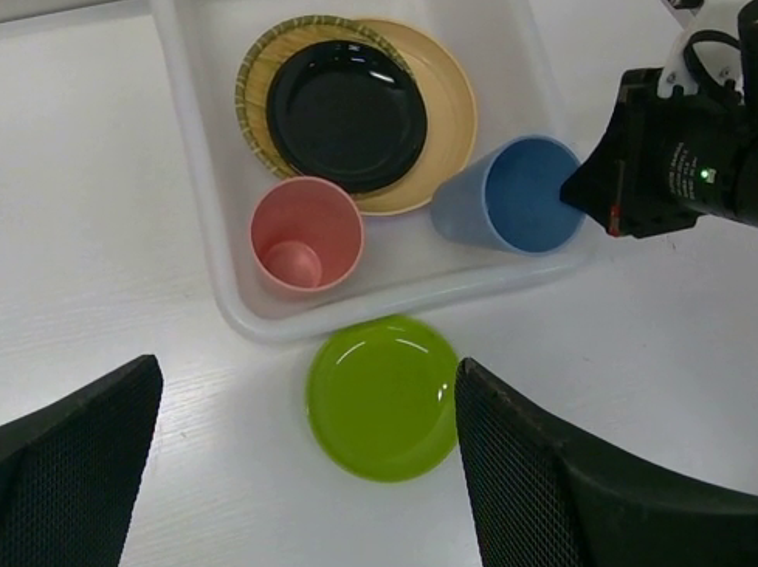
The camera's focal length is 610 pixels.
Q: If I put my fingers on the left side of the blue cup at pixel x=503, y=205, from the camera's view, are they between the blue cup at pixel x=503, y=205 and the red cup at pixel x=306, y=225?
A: Yes.
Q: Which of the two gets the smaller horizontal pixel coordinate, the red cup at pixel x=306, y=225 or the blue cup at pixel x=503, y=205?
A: The red cup.
